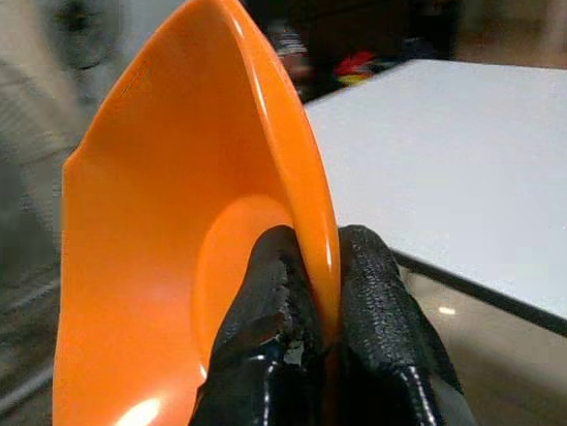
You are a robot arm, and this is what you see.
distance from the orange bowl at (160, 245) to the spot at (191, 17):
108 millimeters
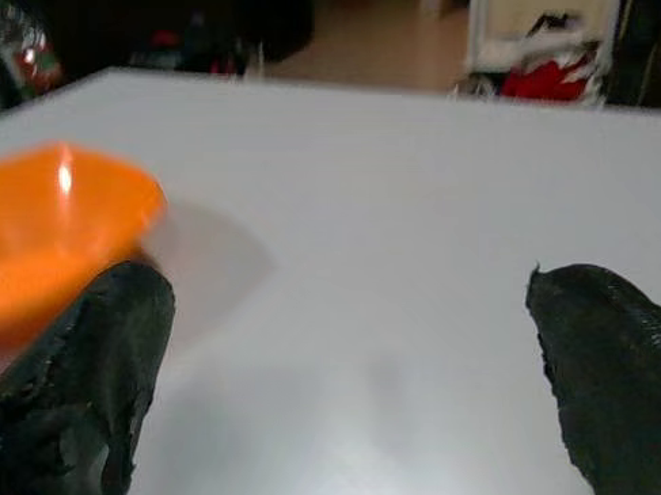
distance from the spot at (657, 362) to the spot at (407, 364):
201 millimeters
